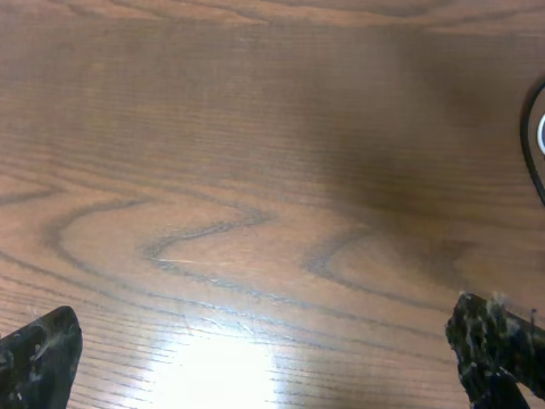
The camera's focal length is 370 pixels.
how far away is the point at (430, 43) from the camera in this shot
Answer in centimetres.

About 32.4 centimetres

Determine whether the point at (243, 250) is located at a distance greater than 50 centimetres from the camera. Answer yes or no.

No

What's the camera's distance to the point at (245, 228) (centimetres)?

About 30.8 centimetres

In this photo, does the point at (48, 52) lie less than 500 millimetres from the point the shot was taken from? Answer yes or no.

Yes

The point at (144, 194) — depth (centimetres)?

About 32.0 centimetres

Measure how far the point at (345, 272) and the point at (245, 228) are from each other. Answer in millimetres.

About 88 millimetres

